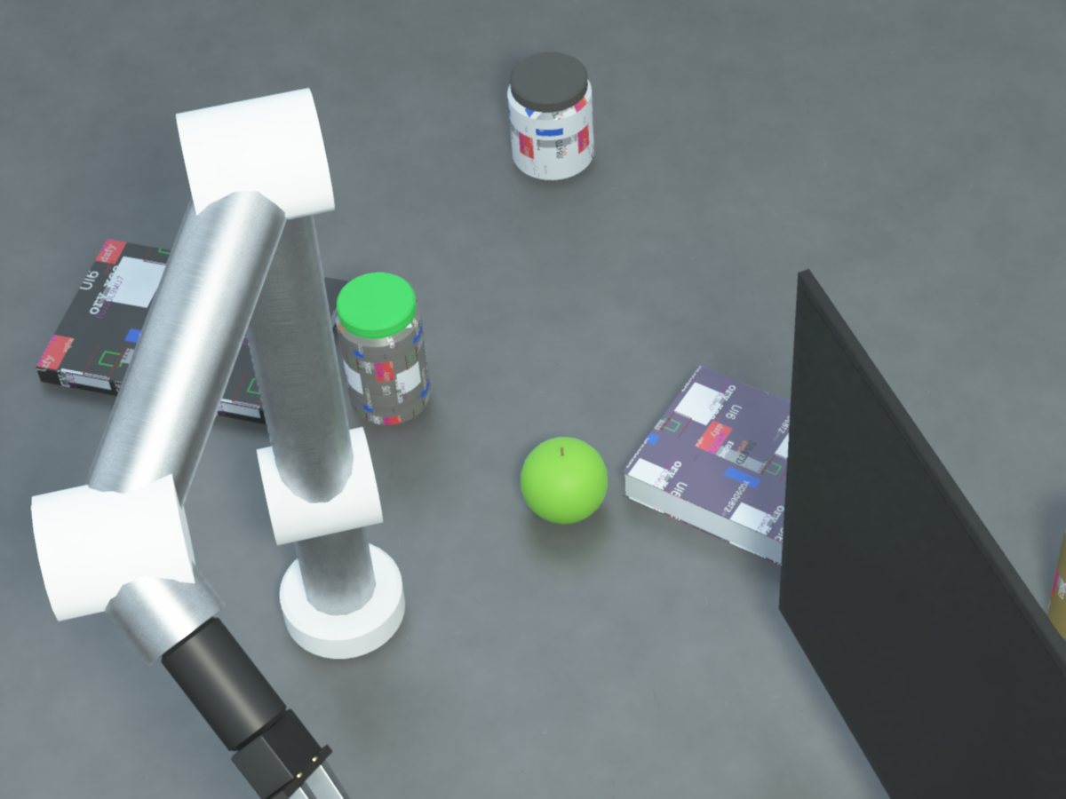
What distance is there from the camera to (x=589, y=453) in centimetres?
187.0

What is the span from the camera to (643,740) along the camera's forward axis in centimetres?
175.8

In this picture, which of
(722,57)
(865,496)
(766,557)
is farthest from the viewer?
(722,57)

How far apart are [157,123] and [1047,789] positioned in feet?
4.212

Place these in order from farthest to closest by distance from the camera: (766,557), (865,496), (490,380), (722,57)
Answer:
1. (722,57)
2. (490,380)
3. (766,557)
4. (865,496)

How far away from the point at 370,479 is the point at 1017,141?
834mm

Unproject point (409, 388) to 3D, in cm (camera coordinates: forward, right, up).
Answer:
(195.0, -10.8, 1.0)

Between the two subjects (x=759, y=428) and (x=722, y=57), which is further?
(x=722, y=57)

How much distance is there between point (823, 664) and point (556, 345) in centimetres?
50.2

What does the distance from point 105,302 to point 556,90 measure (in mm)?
470

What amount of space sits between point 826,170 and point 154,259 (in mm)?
656

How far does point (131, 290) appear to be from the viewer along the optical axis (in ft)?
6.822

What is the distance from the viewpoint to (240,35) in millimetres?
2342

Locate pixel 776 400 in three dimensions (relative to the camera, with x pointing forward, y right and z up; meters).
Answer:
(1.935, 0.213, -0.001)

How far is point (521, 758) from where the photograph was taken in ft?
5.751

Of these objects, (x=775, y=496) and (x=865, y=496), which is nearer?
(x=865, y=496)

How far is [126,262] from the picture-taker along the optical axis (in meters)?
2.104

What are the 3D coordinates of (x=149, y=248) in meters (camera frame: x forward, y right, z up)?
(2.115, -0.366, 0.145)

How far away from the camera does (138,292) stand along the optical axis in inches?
81.78

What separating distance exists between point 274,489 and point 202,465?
0.296 meters

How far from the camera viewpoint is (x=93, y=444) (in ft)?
6.518

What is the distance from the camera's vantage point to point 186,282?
1.335 meters
